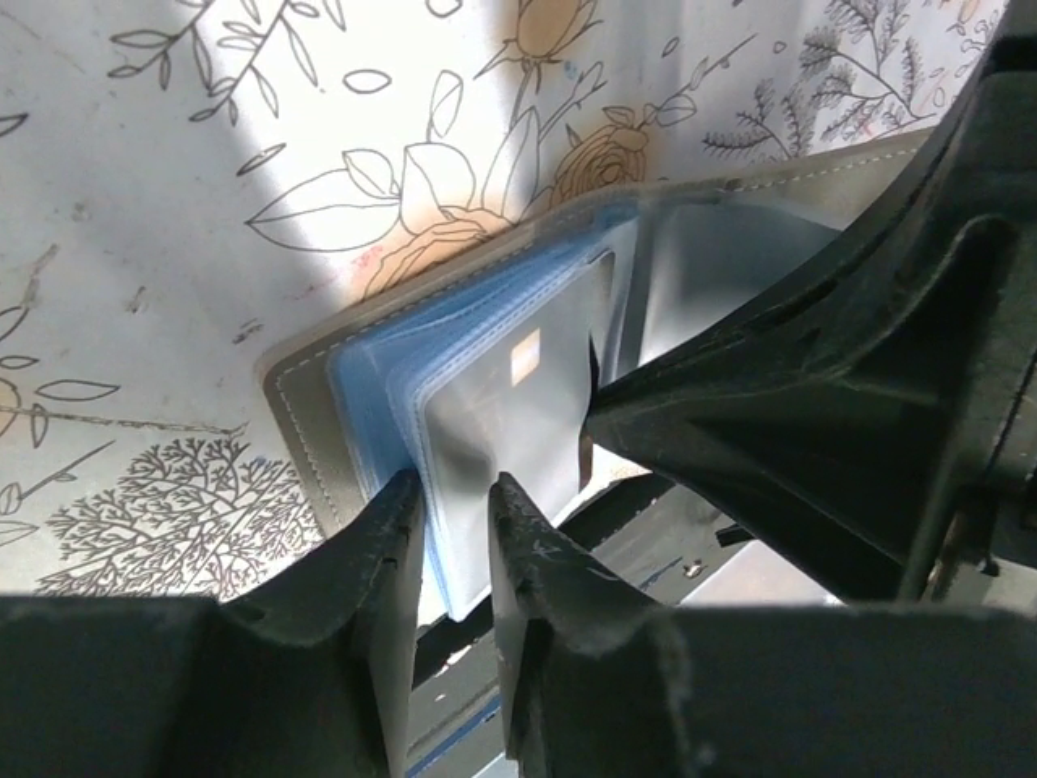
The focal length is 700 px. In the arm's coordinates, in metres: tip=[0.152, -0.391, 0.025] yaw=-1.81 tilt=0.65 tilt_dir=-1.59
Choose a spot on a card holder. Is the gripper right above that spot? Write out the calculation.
Card holder: at (305, 406)
Where the gripper would land: (453, 484)
Gap right in the image ≈ -0.024 m
Gap up in the image ≈ 0.027 m
Image right, in the arm's axes = (cos(yaw), sin(yaw)) = (cos(-1.81), sin(-1.81)) = (-0.237, -0.972)
Image up, in the arm's axes = (-sin(yaw), cos(yaw)) = (0.972, -0.237)
Move = gap right * image right + gap up * image up = -0.024 * (-0.237, -0.972) + 0.027 * (0.972, -0.237) = (0.032, 0.017) m
New position = tip + move = (0.152, -0.391) + (0.032, 0.017) = (0.184, -0.374) m
Length of the move = sqrt(0.032^2 + 0.017^2) = 0.036 m
Lined up (within 0.02 m)? 0.036 >= 0.02, so no
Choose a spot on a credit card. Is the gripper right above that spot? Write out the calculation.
Credit card: at (509, 396)
Where the gripper would land: (453, 484)
Gap right in the image ≈ 0.015 m
Gap up in the image ≈ 0.017 m
Image right, in the arm's axes = (cos(yaw), sin(yaw)) = (cos(-1.81), sin(-1.81)) = (-0.237, -0.972)
Image up, in the arm's axes = (-sin(yaw), cos(yaw)) = (0.972, -0.237)
Move = gap right * image right + gap up * image up = 0.015 * (-0.237, -0.972) + 0.017 * (0.972, -0.237) = (0.013, -0.019) m
New position = tip + move = (0.152, -0.391) + (0.013, -0.019) = (0.165, -0.410) m
Length of the move = sqrt(0.013^2 + (-0.019)^2) = 0.023 m
Lined up (within 0.02 m)? 0.023 >= 0.02, so no
